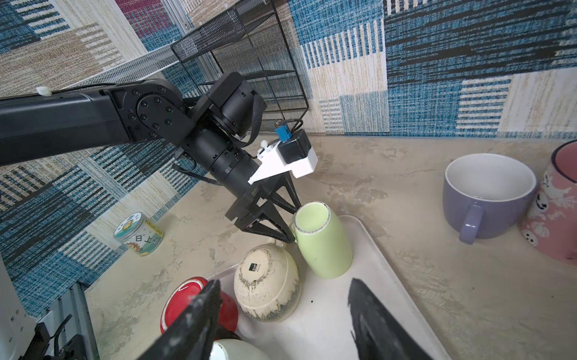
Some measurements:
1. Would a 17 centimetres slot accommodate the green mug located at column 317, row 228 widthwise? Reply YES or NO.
YES.
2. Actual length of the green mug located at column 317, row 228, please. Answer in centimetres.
12.0 centimetres.
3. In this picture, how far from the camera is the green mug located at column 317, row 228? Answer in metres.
0.284 metres.
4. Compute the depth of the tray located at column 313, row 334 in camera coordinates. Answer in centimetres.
28.9 centimetres.
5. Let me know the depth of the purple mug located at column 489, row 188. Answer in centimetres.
31.8 centimetres.
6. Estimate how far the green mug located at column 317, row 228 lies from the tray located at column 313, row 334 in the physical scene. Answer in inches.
5.6 inches.
